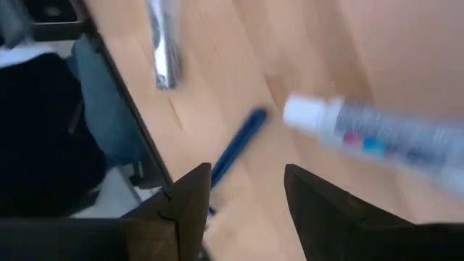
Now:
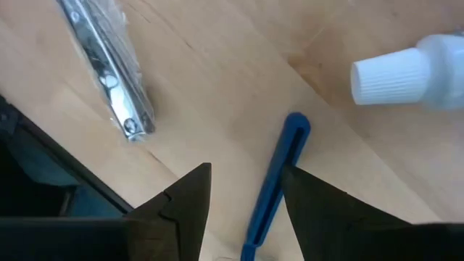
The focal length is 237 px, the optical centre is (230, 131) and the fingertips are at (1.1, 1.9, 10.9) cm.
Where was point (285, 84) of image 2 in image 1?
[258, 87]
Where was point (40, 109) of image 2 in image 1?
[116, 41]
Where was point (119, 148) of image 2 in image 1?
[152, 90]
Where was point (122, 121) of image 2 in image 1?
[158, 74]
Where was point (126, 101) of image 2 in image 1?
[163, 62]
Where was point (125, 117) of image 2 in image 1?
[159, 73]
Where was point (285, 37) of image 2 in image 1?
[265, 60]
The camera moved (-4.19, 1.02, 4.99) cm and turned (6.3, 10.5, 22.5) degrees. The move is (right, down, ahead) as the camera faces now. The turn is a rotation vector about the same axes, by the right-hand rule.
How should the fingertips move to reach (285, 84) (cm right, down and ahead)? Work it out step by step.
Same point in image 1: (258, 87)
Lens distortion: small
With the camera's turn undone = (258, 87) rotated by (-6.3, -10.5, -22.5) degrees = (202, 114)
Shift in x = 202 - 285 = -83 px
Pixels from centre = 202 - 230 = -28 px
Depth = (focal length × move right - pixels from centre × move ahead) / shift = (237 × (-4.19) - (-28) × 4.99) / (-83) = (-993.03 - (-139.72)) / (-83) = -853.31 / (-83) = 10.3 cm
Right of the camera = (x - centre x) × depth / focal length = (285 - 230) × 10.3 / 237 = 2.4 cm
Down from the camera = (y - centre y) × depth / focal length = (84 - 131) × 10.3 / 237 = -2.0 cm
Offset = (right, down, depth) - fingertips = (2.4, -2.0, 10.3) - (1.1, 1.9, 10.9) = (1.3, -3.9, -0.6) cm
Would the fingertips close on that exact spot? no
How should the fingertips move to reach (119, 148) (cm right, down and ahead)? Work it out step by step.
Same point in image 1: (152, 90)
Lens distortion: small
With the camera's turn undone = (152, 90) rotated by (-6.3, -10.5, -22.5) degrees = (96, 158)
Shift in x = 96 - 119 = -23 px
Pixels from centre = 96 - 230 = -134 px
Depth = (focal length × move right - pixels from centre × move ahead) / shift = (237 × (-4.19) - (-134) × 4.99) / (-23) = (-993.03 - (-668.66)) / (-23) = -324.37 / (-23) = 14.1 cm
Right of the camera = (x - centre x) × depth / focal length = (119 - 230) × 14.1 / 237 = -6.6 cm
Down from the camera = (y - centre y) × depth / focal length = (148 - 131) × 14.1 / 237 = 1.0 cm
Offset = (right, down, depth) - fingertips = (-6.6, 1.0, 14.1) - (1.1, 1.9, 10.9) = (-7.7, -0.9, 3.2) cm
Would the fingertips close on that exact spot? no
